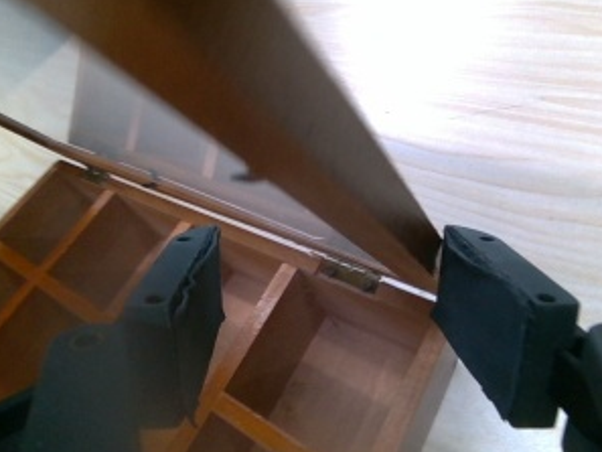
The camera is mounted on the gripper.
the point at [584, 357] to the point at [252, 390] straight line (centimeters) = 13.6
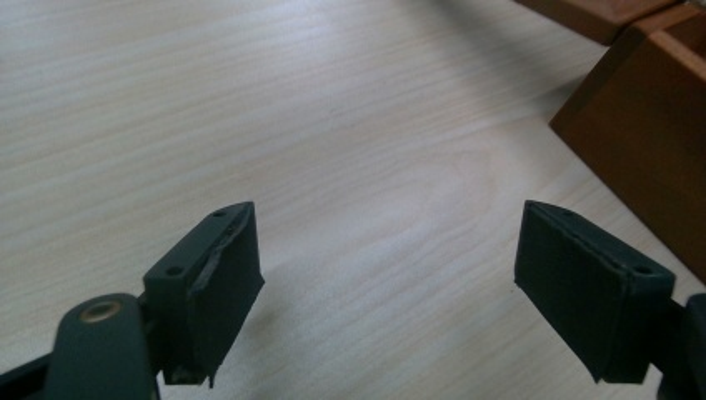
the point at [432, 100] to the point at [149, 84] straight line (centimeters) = 12.8
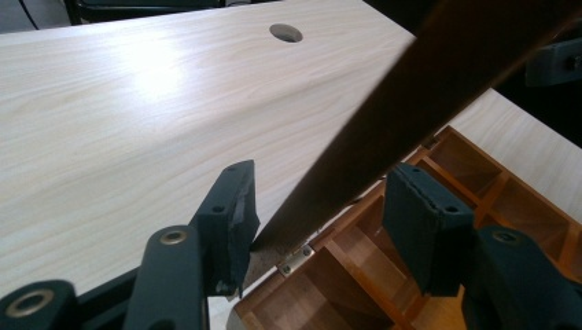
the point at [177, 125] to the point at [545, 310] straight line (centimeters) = 27.9
